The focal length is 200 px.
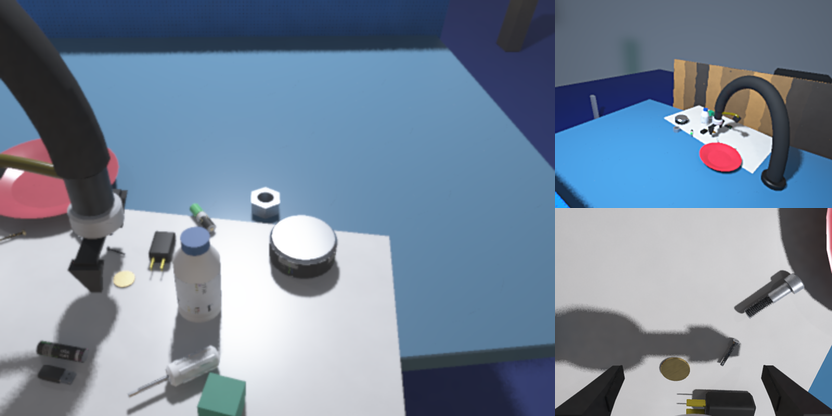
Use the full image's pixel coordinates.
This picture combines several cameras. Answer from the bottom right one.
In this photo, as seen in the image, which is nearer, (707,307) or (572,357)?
(707,307)

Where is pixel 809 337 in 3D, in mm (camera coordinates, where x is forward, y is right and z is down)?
(156, 92, 20)

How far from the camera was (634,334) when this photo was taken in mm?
155

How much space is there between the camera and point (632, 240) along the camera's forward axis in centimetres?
12.4

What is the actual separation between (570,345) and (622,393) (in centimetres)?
6.4

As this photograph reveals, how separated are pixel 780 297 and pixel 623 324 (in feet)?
0.38

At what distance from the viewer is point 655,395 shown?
0.18 meters

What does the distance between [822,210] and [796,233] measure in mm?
17

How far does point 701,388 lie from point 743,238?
0.13 metres

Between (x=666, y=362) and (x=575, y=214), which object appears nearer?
(x=575, y=214)

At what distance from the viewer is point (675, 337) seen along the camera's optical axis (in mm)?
156

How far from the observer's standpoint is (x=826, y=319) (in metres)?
0.15

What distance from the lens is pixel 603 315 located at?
148 millimetres

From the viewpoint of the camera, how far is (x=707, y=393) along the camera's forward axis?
17.8cm

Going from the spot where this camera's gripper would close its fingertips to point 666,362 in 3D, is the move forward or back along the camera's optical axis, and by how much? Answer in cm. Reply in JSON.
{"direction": "forward", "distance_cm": 2.4}

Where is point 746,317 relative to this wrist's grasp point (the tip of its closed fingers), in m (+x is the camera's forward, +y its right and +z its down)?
(0.007, 0.040, -0.039)

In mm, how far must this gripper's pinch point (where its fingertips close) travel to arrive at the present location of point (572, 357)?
104

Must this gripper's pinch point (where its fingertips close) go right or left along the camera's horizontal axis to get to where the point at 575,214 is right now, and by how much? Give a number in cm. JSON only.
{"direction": "left", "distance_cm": 7.0}

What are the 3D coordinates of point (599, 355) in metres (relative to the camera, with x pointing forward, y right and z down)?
(0.164, -0.079, 0.036)

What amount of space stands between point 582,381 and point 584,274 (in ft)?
0.33

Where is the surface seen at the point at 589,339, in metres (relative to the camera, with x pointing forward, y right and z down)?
(0.157, -0.083, 0.022)

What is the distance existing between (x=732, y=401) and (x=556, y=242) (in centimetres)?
17.7

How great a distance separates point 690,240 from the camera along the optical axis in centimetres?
12.4

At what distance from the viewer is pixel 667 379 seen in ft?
0.58
